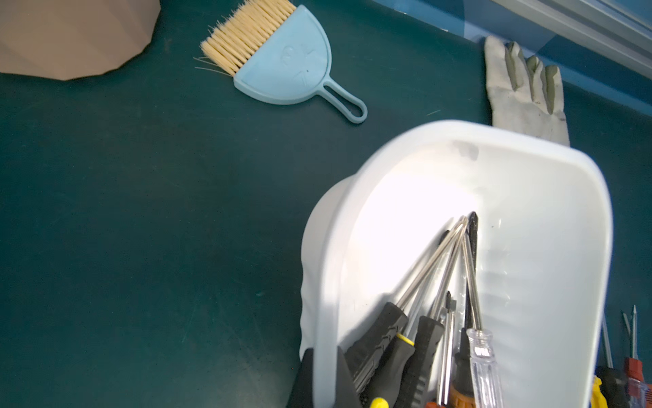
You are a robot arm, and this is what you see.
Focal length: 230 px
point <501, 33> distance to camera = 29.8 cm
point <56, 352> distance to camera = 13.9 cm
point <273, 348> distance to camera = 16.9 cm
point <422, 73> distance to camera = 26.4 cm
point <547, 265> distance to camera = 14.3 cm
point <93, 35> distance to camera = 15.2 cm
